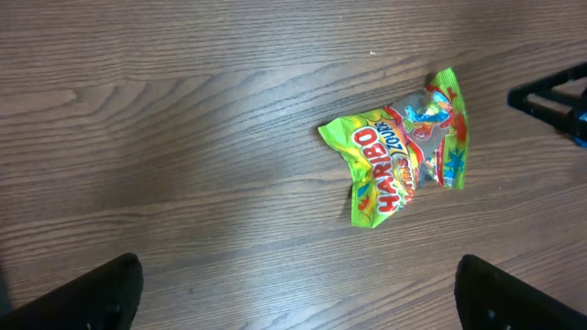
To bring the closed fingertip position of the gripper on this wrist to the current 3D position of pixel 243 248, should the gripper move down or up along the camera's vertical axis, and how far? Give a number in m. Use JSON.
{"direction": "down", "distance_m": 0.060}

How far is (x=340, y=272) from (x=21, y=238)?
341mm

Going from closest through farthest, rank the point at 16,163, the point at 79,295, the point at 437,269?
the point at 79,295 → the point at 16,163 → the point at 437,269

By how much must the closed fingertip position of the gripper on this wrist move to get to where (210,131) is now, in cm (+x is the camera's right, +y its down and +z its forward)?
(-8.9, -7.0, 22.0)

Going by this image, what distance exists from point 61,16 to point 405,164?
0.37 meters

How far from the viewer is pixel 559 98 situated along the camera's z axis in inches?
10.65

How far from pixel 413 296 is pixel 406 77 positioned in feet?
0.92

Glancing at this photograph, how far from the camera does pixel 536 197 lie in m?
0.41

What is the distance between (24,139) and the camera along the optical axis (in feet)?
0.93

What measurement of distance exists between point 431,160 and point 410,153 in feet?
0.12

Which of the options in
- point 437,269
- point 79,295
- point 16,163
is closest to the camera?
point 79,295

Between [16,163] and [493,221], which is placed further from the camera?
[493,221]

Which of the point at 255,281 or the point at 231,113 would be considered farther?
the point at 255,281

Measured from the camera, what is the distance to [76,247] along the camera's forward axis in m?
0.30

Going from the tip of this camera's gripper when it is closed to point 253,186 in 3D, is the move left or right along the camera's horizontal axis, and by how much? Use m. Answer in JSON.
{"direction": "left", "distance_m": 0.045}

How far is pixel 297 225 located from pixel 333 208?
0.154ft

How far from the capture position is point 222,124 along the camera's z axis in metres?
0.32

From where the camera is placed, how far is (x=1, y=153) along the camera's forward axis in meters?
0.28

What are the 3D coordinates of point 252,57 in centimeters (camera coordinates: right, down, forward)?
(-4.5, -11.5, 31.4)

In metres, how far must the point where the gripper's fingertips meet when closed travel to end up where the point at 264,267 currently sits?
0.27

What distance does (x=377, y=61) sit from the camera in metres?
0.34

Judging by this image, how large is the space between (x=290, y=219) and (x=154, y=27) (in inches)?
9.67

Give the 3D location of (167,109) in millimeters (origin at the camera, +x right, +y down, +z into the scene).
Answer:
(-131, -58, 304)

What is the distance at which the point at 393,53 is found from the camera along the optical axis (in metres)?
0.34

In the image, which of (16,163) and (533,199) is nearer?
(16,163)

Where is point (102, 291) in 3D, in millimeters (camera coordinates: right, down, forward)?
(-51, 33, 77)

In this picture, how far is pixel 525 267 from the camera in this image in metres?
0.42
